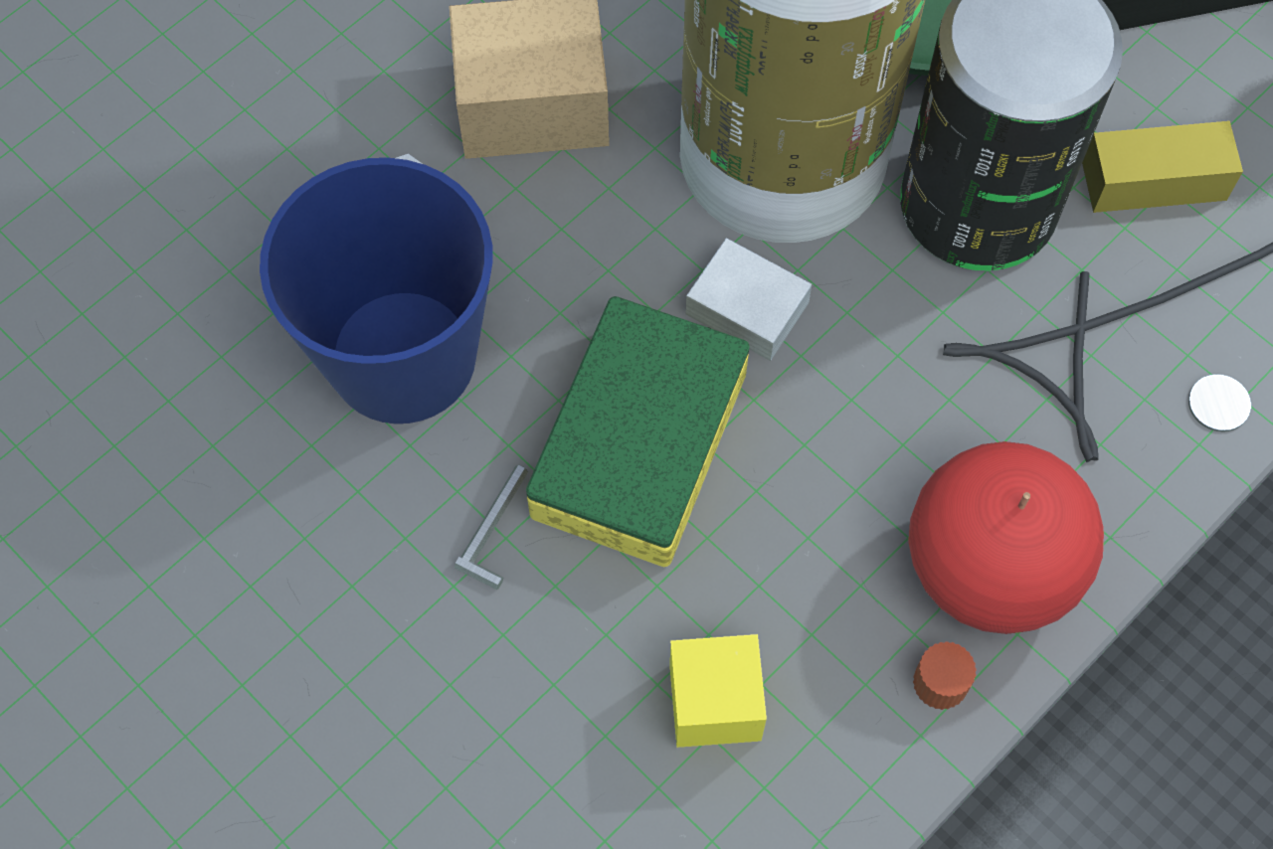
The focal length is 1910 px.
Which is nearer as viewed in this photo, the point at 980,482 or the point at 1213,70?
the point at 980,482

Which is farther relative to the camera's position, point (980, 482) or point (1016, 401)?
point (1016, 401)

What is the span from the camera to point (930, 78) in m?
0.712

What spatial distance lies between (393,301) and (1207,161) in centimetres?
33.7

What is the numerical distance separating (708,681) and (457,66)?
27.2 centimetres

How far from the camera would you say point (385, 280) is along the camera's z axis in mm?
771

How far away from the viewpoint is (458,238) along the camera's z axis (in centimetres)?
72.9

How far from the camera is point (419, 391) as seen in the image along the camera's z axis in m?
0.722

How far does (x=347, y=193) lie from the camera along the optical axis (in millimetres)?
721

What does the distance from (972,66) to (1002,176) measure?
0.050m

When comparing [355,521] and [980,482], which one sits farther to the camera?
[355,521]

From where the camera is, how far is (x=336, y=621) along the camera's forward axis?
0.728 meters

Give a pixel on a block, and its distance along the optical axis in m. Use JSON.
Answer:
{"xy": [748, 298], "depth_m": 0.762}

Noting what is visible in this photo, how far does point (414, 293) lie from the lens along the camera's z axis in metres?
0.779

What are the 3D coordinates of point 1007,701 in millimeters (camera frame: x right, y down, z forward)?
(139, 103, 715)

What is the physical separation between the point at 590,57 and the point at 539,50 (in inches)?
0.83

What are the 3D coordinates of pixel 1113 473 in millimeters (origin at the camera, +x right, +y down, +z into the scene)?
(187, 19, 751)

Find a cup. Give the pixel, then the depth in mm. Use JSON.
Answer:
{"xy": [382, 283], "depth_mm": 772}

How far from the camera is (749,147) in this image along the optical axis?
2.402 feet
